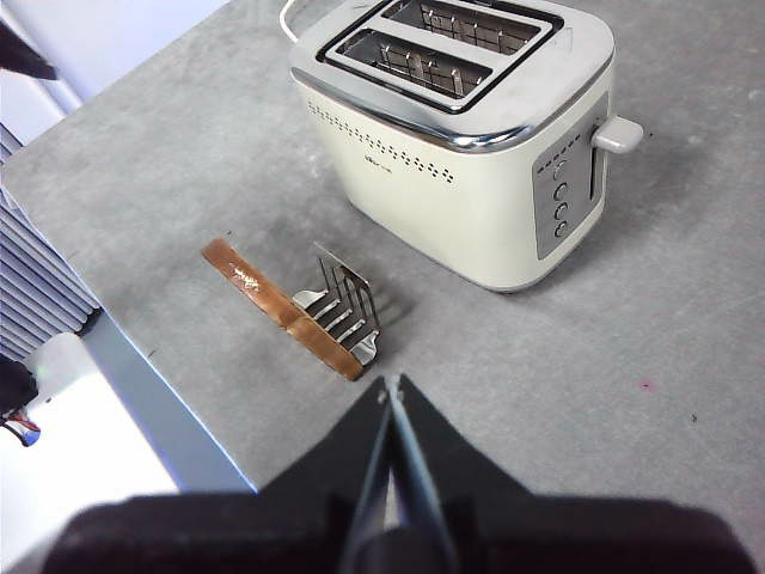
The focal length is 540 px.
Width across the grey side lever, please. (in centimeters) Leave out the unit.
2.8
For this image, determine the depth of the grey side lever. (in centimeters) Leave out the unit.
36.8
